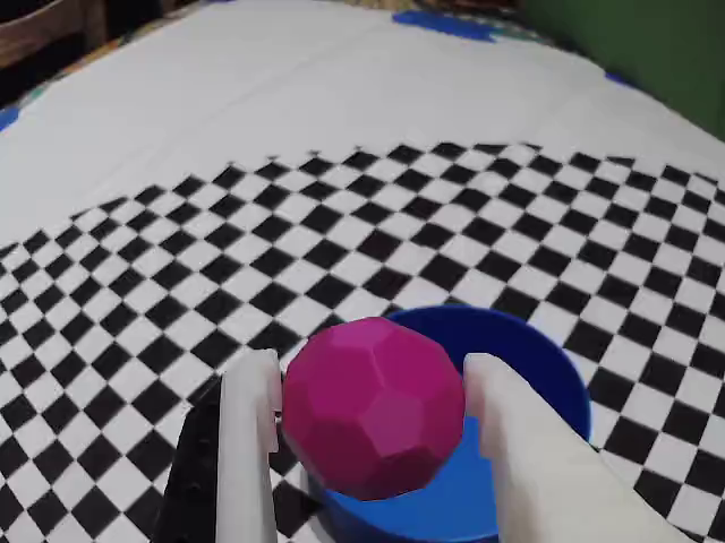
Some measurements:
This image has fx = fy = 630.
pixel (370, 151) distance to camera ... 40 centimeters
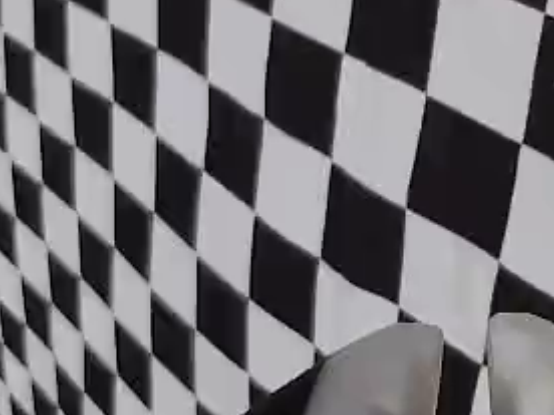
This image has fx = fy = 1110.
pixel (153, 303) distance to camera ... 27 centimeters
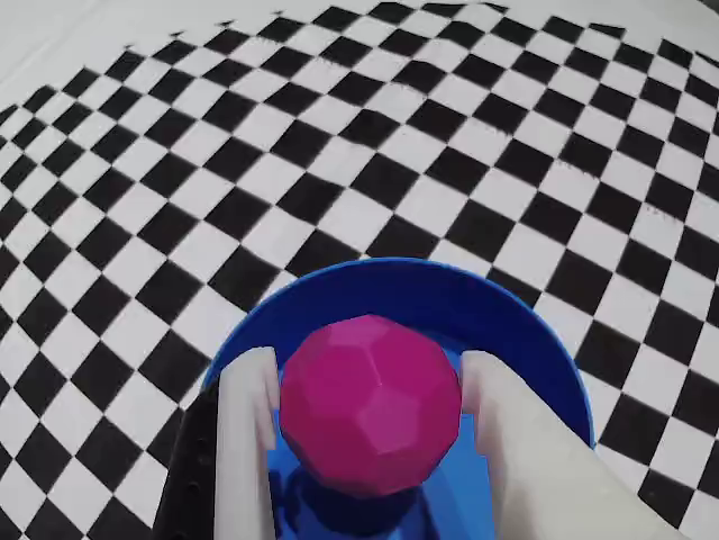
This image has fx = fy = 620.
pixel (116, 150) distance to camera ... 24 centimeters
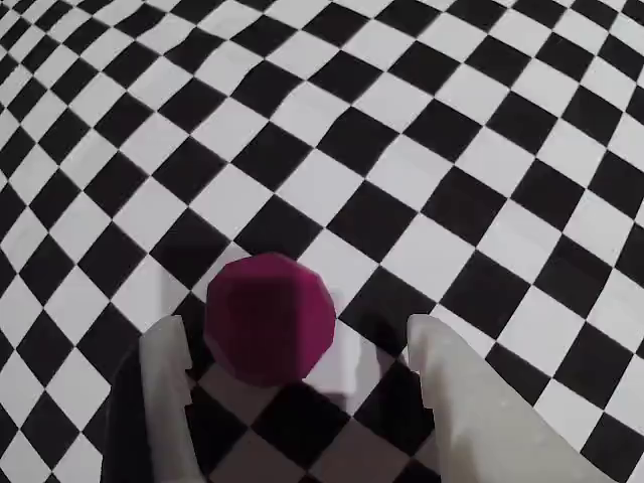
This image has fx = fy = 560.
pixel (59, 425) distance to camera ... 14 centimeters
